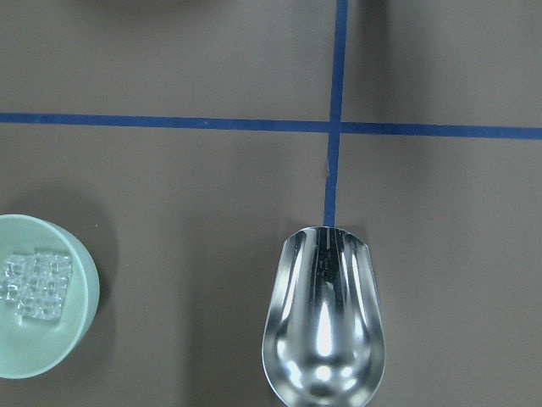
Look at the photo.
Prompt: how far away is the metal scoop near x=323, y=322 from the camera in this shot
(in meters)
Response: Around 0.32 m

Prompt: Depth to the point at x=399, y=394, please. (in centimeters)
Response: Around 34 cm

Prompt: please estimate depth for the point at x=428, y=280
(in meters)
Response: Around 0.34 m

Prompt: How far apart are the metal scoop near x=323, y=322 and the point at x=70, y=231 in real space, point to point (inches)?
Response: Around 10 in

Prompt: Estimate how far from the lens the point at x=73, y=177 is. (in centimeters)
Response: Around 38 cm

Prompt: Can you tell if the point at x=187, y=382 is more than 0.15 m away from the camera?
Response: Yes

